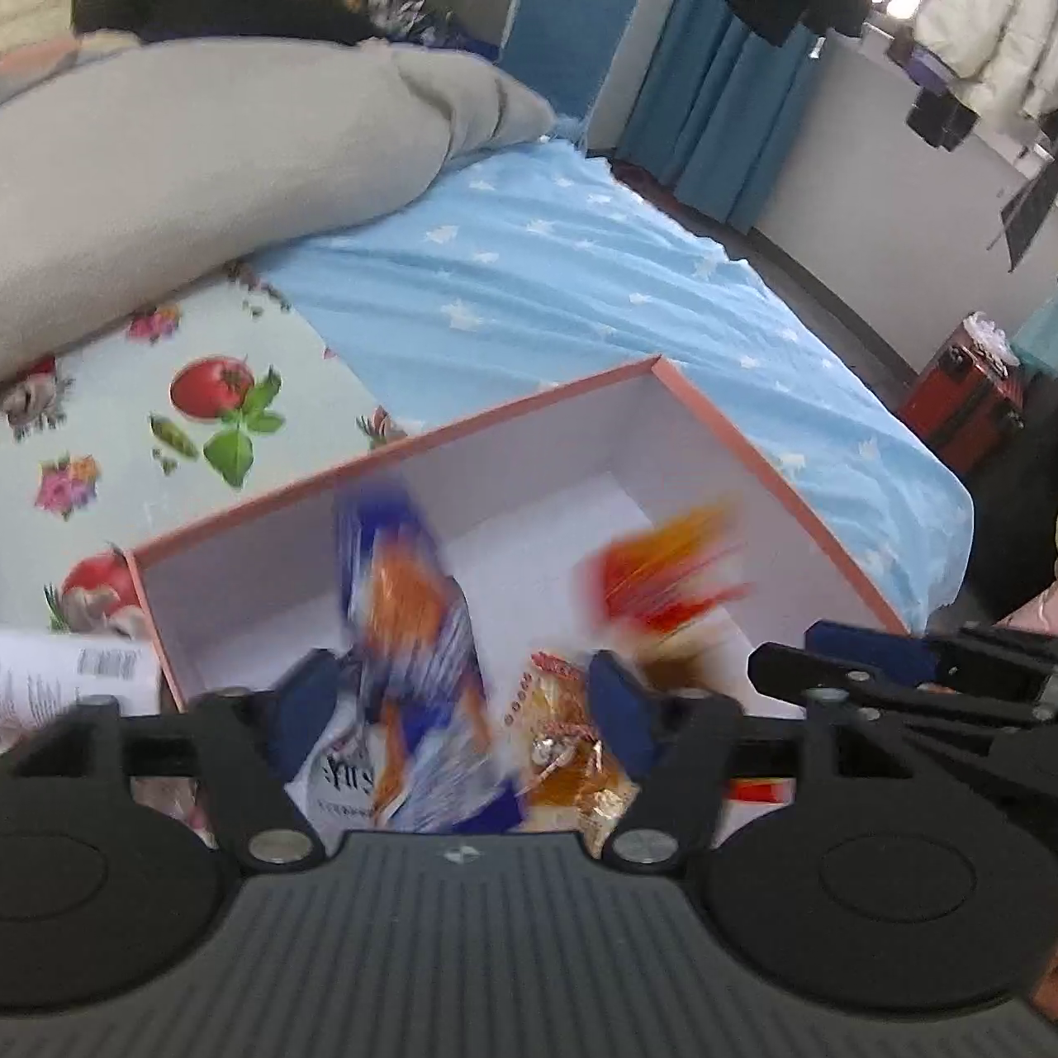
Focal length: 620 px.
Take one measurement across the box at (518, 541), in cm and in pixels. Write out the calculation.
Real size ≈ 16.8 cm
Opposite edges: (516, 683), (520, 400)
Size in pixels = √((520 - 516)² + (683 - 400)²) = 283 px
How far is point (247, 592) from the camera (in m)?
0.315
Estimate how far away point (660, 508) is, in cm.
43.3
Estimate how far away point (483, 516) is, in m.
0.407
